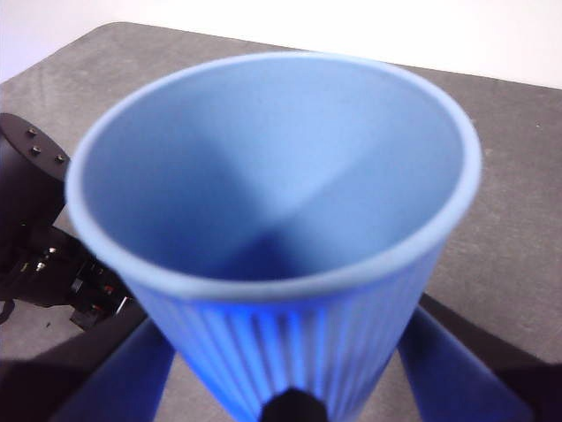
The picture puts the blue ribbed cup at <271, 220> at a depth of 13.4 cm.
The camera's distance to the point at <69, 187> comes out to 7.2 cm.
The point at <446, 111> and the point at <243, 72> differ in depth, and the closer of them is the point at <446, 111>.
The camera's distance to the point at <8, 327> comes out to 41.2 cm.
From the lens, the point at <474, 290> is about 39.8 cm away.
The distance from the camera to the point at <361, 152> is 10.8 cm.
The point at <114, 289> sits 33.3 cm from the camera.
